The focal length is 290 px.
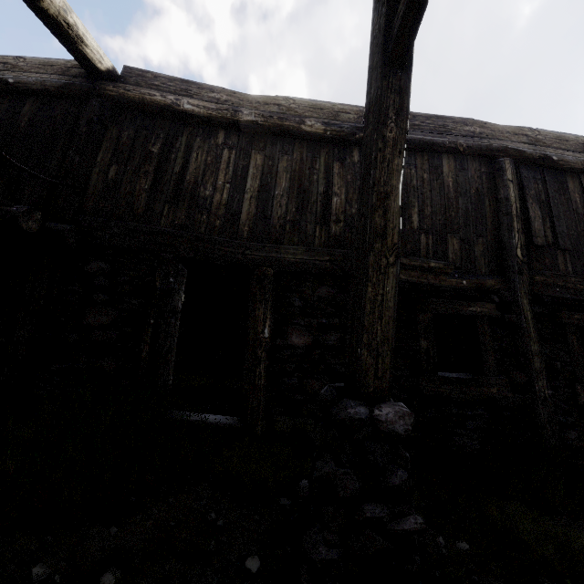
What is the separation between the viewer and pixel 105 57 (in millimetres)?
4742

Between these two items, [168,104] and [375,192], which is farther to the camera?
[168,104]

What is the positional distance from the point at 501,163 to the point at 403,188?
6.15 ft

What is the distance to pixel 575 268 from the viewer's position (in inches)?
194

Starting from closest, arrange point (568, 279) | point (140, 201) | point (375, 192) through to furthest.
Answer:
point (375, 192), point (140, 201), point (568, 279)

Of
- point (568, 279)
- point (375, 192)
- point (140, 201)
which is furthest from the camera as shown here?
point (568, 279)

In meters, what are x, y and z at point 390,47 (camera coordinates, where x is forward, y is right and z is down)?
(2.31, 0.77, -1.93)

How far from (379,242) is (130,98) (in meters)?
5.10

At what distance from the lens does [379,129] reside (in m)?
2.32

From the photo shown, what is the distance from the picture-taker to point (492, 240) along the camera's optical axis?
16.3 ft

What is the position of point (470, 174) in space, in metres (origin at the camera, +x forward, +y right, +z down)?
(5.20, 3.18, -2.09)

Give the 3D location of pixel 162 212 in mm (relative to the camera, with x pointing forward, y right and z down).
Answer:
(4578, -2024, -1252)

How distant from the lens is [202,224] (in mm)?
4586

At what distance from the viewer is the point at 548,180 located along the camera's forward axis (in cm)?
529

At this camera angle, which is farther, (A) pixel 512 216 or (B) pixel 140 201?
(A) pixel 512 216

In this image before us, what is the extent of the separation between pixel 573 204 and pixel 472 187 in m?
1.89

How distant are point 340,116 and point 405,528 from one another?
581cm

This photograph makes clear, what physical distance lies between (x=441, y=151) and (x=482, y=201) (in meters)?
1.14

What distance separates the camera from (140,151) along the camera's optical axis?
4.79 metres

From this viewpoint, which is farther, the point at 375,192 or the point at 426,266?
the point at 426,266

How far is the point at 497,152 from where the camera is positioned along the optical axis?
17.3ft

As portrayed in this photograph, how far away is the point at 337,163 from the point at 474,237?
2651mm

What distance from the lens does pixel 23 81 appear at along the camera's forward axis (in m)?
4.75
